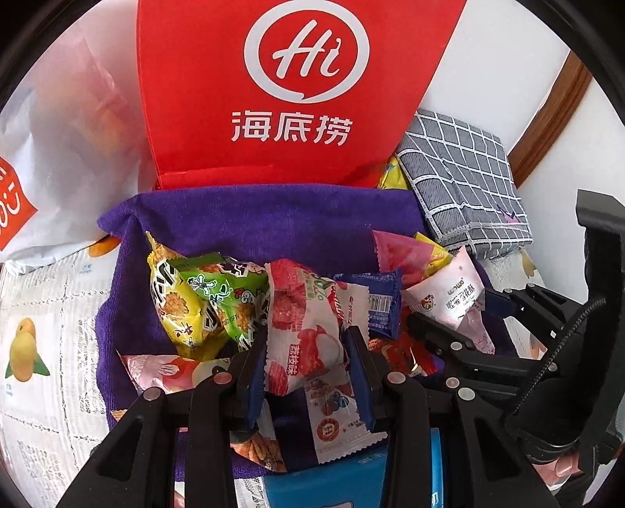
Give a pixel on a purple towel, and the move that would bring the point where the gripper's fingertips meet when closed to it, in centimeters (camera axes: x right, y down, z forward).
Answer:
(274, 223), offset (-2.9, -7.7, 7.8)

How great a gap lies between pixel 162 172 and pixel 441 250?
0.237m

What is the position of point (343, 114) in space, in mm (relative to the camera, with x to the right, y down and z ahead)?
(28, -122, 158)

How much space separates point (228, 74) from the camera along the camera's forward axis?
0.359 feet

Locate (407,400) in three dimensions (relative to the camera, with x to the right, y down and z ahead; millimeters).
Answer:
(31, 40, 63)

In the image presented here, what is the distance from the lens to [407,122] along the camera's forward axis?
0.177m

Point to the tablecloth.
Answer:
(43,321)

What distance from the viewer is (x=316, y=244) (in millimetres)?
212

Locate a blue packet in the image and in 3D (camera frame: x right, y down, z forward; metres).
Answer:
(383, 301), at (0.050, 0.020, 0.153)

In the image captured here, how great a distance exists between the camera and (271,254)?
0.649 ft

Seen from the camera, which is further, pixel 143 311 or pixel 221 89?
pixel 143 311

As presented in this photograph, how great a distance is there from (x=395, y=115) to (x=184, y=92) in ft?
0.552

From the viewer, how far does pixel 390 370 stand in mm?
82

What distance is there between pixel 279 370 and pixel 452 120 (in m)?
0.420

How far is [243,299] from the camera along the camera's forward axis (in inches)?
4.27

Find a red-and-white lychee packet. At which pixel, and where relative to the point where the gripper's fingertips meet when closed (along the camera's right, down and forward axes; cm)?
(313, 324), offset (0.2, -1.3, -3.4)

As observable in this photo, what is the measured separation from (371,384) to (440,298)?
0.337 ft

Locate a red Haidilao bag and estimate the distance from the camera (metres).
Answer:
[297,90], 0.133 metres

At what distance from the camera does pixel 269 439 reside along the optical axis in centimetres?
9.9

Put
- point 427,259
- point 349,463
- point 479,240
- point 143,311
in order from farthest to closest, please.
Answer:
point 479,240
point 427,259
point 143,311
point 349,463

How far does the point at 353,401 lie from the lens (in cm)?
11.2

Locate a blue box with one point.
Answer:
[324,485]

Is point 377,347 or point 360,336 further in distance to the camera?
point 377,347
